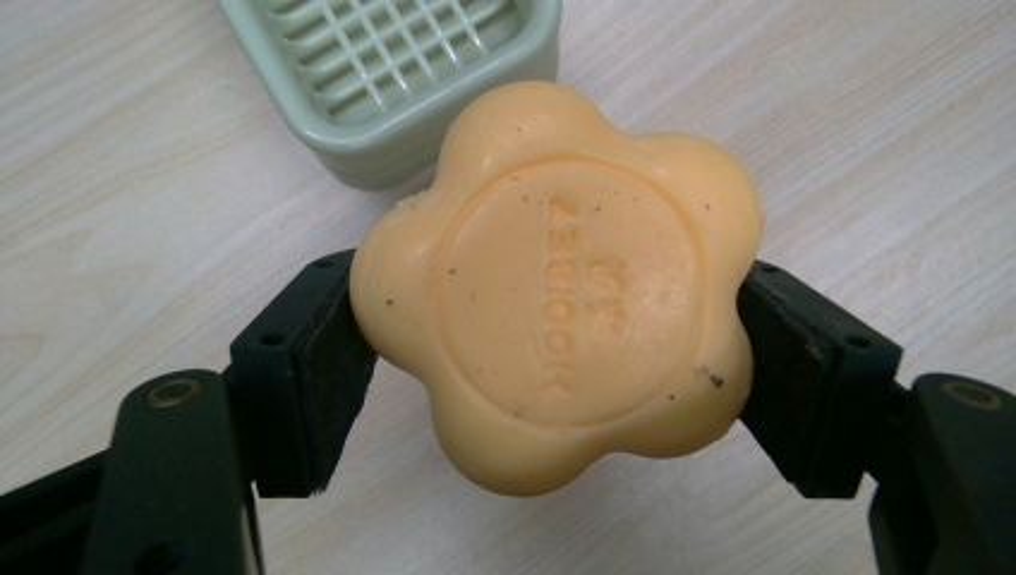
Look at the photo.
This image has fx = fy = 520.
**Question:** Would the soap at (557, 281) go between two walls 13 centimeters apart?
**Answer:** yes

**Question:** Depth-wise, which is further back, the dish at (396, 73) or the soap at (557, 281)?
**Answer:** the dish

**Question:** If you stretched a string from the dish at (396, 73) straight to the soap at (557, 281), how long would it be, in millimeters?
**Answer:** 112 millimeters

